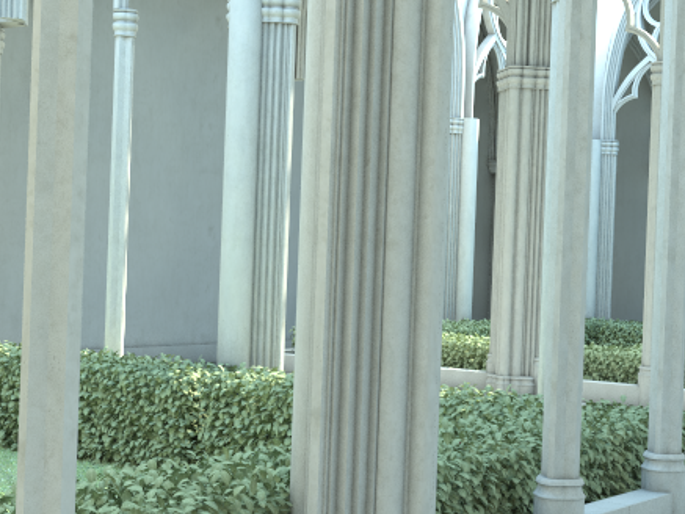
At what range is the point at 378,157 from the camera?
17.7 ft

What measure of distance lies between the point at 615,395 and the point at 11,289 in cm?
934

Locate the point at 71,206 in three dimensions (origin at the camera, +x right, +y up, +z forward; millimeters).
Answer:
(-808, 152, 4222)

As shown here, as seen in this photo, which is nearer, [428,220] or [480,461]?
[428,220]

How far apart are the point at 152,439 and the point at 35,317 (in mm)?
7176

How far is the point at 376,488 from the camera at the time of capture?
5397mm

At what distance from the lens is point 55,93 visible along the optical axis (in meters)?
4.23

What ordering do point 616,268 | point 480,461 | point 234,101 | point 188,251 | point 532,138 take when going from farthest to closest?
point 616,268 > point 188,251 > point 532,138 > point 234,101 > point 480,461

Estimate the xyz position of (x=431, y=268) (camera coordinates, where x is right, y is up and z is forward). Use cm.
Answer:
(35, -5, 541)

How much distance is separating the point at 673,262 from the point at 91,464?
5.64 m

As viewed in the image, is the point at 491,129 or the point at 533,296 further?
the point at 491,129

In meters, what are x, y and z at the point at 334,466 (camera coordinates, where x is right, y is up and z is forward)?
(-0.03, -0.81, 5.36)

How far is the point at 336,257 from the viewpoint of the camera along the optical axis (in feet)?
17.6

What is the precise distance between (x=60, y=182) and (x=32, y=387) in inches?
24.4

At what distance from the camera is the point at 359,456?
5.37m

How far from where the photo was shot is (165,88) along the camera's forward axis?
22.5 m

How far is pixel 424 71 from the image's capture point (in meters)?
5.43

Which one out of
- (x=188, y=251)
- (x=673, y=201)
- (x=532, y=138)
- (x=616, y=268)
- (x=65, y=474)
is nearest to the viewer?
(x=65, y=474)

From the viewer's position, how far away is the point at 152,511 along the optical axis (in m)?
5.27

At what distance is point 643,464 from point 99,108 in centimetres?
1484

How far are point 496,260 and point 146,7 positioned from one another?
8826 millimetres

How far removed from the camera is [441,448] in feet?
22.9

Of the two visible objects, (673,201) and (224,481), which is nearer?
(224,481)
